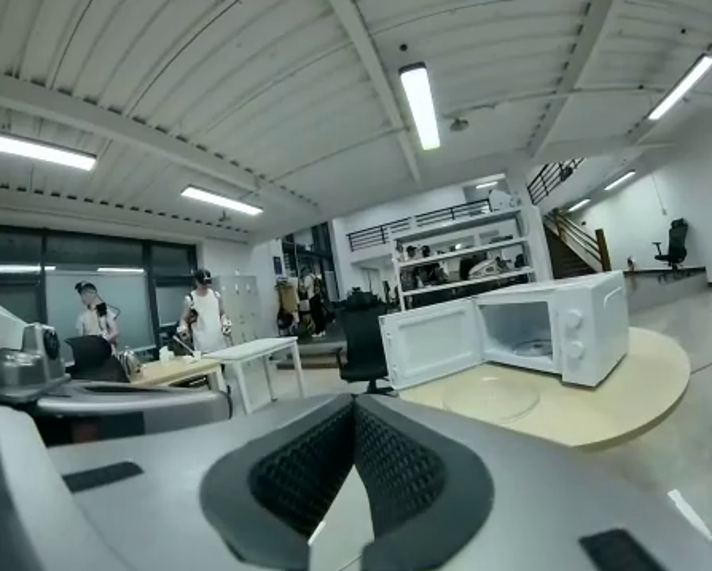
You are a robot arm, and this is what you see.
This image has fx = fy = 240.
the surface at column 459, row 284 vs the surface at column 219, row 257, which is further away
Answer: The surface at column 219, row 257.
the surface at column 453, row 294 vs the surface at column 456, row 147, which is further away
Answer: The surface at column 453, row 294.
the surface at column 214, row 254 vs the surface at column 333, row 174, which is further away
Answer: The surface at column 214, row 254.
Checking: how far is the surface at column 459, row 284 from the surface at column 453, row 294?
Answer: 1.5 feet.
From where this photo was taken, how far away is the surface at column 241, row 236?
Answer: 15.4 feet.
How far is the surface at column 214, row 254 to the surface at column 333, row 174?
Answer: 8.9 feet.
